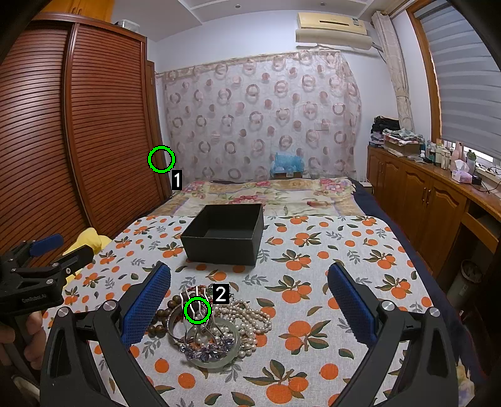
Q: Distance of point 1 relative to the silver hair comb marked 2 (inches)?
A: Roughly 63.8 inches in a straight line.
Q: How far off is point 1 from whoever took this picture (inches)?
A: Looks like 61.2 inches.
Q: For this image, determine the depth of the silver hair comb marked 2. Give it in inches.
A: It's about 9.2 inches away.
